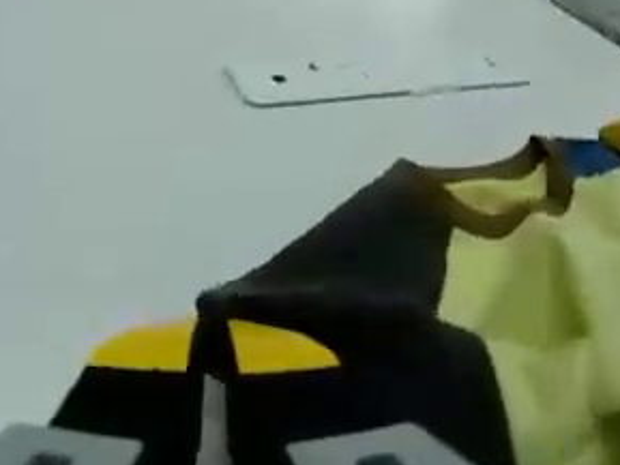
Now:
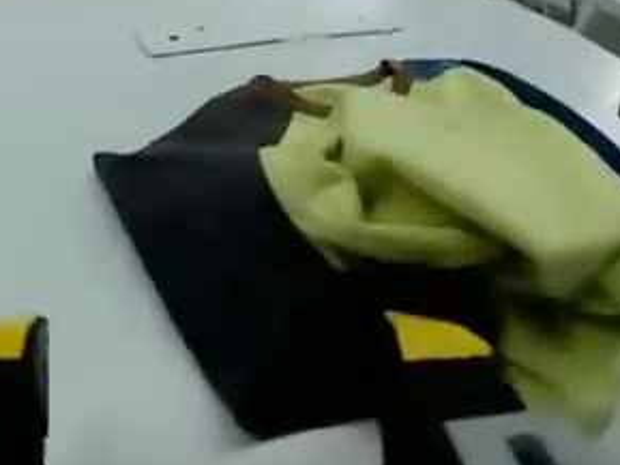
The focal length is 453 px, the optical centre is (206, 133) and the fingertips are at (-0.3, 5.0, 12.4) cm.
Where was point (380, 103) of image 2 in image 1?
[591, 254]
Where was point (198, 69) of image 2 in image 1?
[311, 124]
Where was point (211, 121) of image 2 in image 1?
[349, 241]
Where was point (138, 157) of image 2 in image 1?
[267, 303]
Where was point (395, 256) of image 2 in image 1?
out of view
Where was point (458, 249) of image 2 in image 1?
out of view
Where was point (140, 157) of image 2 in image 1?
[271, 303]
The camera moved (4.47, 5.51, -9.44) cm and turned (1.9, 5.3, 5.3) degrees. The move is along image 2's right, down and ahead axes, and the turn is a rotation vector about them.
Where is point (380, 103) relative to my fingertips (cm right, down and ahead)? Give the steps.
In image 1: (591, 254)
Lens distortion: too large to triangulate
Depth ≈ 20.7 cm
Right of the camera ≈ 8.4 cm
Down from the camera ≈ -1.4 cm
Offset = (right, down, depth) - fingertips = (8.4, -1.4, 20.7) - (-0.3, 5.0, 12.4) = (8.7, -6.4, 8.3) cm
Between the fingers? no
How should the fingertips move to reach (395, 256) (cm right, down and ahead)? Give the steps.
In image 1: out of view, so can't triangulate
Depth ≈ 14.8 cm
Right of the camera ≈ 6.8 cm
Down from the camera ≈ 4.4 cm
Offset = (right, down, depth) - fingertips = (6.8, 4.4, 14.8) - (-0.3, 5.0, 12.4) = (7.1, -0.6, 2.4) cm
Between the fingers? no
